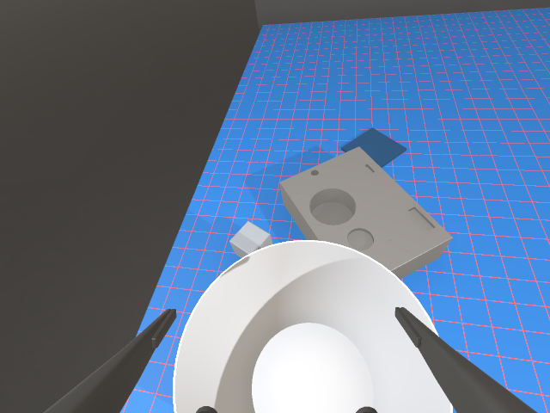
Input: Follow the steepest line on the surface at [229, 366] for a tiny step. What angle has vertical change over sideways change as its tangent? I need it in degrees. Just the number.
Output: 78
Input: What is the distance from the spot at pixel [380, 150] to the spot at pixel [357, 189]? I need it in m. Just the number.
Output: 0.123
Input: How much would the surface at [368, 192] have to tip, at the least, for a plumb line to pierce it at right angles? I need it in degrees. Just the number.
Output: 0
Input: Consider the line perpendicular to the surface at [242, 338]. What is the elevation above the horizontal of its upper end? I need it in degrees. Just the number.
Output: 13
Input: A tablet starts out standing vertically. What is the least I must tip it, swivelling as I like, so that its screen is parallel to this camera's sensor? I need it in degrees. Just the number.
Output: 53
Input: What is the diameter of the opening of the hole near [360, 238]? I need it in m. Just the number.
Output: 0.026
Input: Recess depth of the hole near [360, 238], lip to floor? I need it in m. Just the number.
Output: 0.005
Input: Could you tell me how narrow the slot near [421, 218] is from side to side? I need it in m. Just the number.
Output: 0.009
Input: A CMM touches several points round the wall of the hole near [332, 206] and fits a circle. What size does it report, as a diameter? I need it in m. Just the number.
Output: 0.052
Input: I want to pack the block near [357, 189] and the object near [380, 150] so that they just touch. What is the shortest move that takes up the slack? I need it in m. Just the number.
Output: 0.013
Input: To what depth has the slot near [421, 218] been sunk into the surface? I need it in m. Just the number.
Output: 0.004
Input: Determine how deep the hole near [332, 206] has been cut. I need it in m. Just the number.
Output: 0.026
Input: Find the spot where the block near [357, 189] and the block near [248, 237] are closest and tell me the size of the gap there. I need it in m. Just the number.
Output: 0.040
